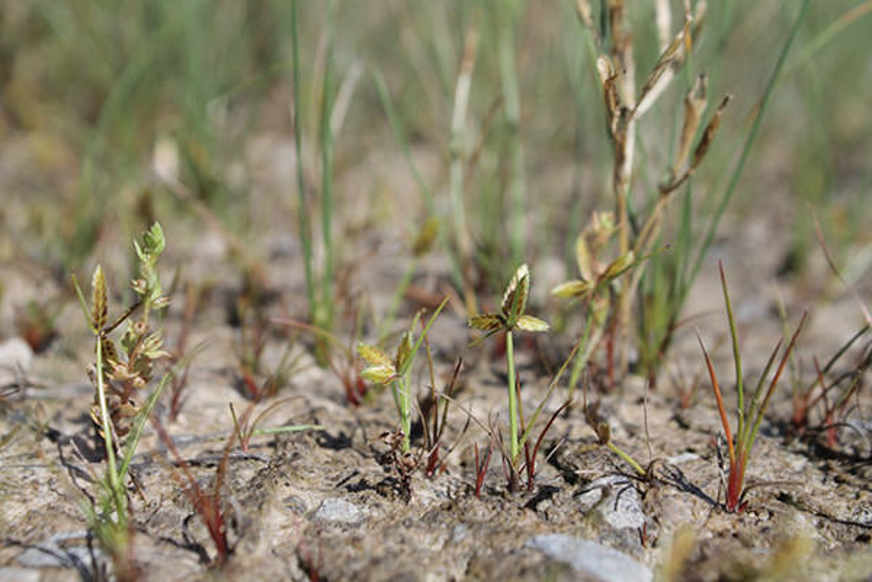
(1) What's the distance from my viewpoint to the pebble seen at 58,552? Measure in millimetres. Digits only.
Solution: 127
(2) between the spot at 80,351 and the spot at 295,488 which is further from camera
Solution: spot at 80,351
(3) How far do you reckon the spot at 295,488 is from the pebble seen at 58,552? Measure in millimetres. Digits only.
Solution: 37
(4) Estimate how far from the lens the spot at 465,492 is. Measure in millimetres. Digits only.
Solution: 144
